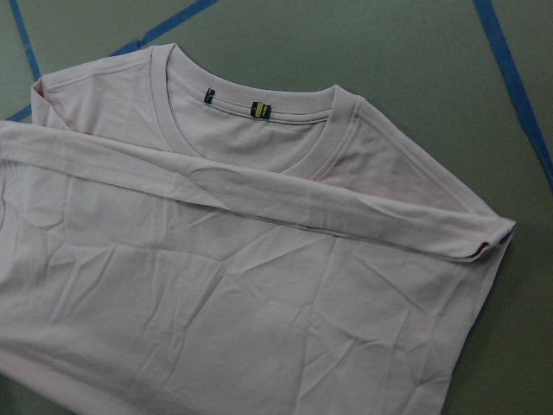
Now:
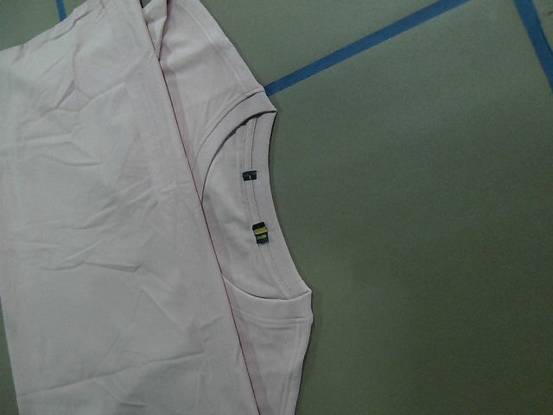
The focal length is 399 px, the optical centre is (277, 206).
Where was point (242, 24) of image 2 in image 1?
out of view
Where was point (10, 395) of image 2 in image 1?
out of view
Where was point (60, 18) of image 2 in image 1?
out of view
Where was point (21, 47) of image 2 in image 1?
out of view
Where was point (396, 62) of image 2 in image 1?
out of view
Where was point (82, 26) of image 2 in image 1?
out of view
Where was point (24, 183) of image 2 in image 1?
out of view
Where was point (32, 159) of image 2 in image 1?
out of view
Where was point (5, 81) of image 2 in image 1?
out of view
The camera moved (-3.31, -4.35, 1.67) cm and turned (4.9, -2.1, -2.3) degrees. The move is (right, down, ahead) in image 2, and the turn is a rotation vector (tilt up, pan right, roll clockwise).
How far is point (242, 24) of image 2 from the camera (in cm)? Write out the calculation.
Same point in image 1: out of view, so can't triangulate
Depth by eye ≈ 35.7 cm
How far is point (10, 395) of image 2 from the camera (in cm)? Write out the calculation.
Same point in image 1: out of view, so can't triangulate
Depth by eye ≈ 44.7 cm
